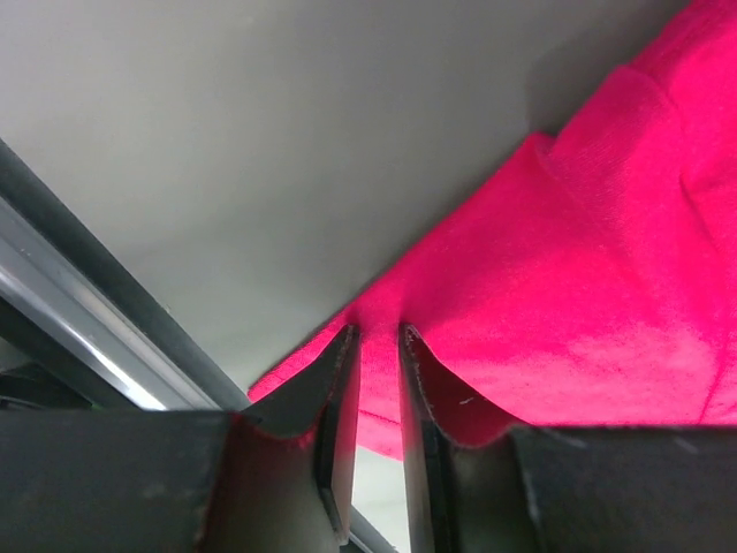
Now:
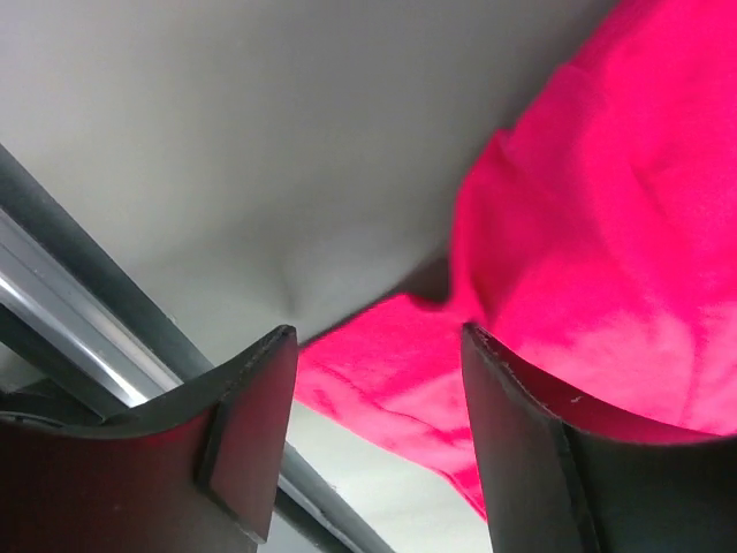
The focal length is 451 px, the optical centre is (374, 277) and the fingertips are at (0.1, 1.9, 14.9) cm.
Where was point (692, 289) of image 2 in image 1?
[722, 310]
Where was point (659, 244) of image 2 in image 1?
[694, 264]
